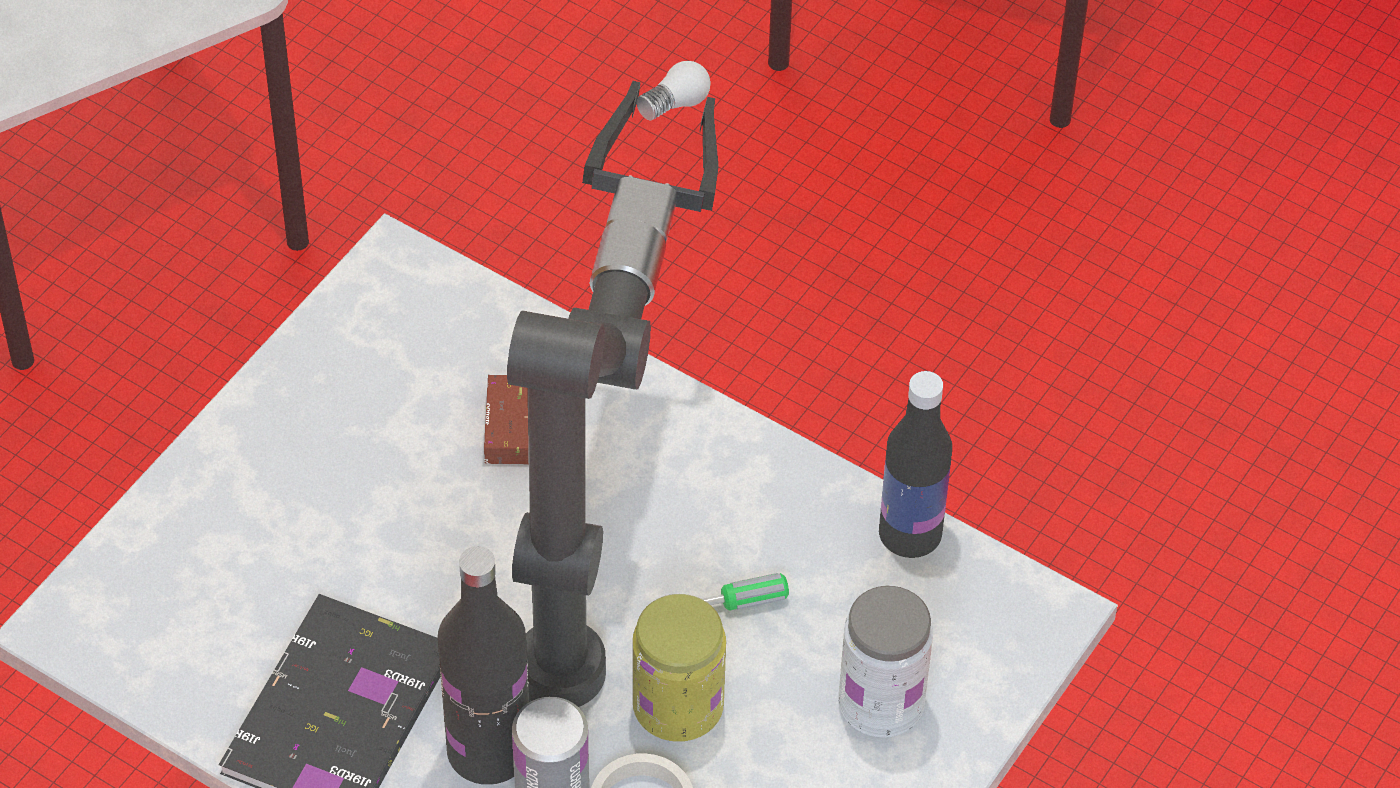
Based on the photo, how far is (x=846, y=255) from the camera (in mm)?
4582

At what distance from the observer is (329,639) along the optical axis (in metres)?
3.29

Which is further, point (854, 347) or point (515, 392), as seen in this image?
point (854, 347)

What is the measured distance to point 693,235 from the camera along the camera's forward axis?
4.60m

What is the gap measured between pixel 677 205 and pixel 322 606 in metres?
0.49

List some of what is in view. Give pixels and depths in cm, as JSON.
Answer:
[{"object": "bottle", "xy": [481, 673], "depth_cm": 307.4}, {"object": "jar", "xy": [678, 667], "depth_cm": 315.2}]

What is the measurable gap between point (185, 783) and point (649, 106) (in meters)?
1.19

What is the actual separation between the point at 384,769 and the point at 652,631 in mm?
275

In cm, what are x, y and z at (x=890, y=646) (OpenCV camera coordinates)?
(16.6, 22.1, 314.9)

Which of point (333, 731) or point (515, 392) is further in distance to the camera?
point (515, 392)

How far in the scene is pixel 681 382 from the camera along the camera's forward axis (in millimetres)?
3495

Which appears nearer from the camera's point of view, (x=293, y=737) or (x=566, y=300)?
(x=293, y=737)

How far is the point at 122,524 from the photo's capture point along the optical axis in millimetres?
3386

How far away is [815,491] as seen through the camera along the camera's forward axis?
3420mm

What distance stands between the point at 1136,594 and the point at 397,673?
4.208 feet

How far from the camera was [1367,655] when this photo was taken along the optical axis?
166.66 inches

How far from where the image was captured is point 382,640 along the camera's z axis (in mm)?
3293

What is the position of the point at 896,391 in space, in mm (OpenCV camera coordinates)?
(243, -3, 4455)
